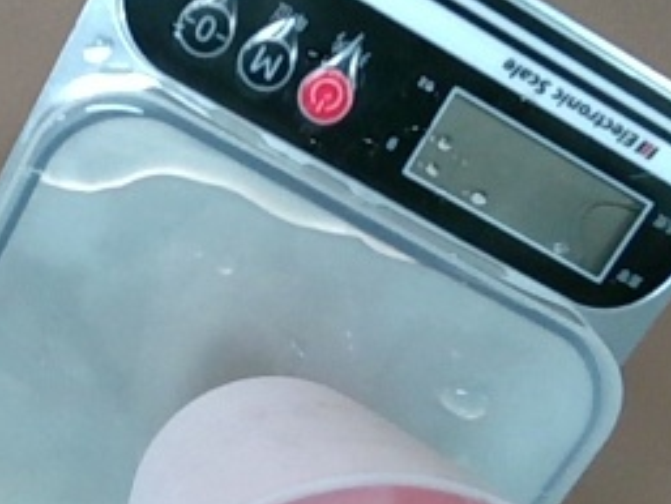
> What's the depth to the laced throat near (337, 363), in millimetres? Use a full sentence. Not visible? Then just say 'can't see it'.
can't see it
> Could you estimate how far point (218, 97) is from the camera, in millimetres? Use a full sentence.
The image puts point (218, 97) at a depth of 212 mm.
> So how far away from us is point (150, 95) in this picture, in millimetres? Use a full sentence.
In camera coordinates, point (150, 95) has a depth of 200 mm.
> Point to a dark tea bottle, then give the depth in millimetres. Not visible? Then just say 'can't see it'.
can't see it
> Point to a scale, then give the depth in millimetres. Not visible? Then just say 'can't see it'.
(110, 398), 215 mm
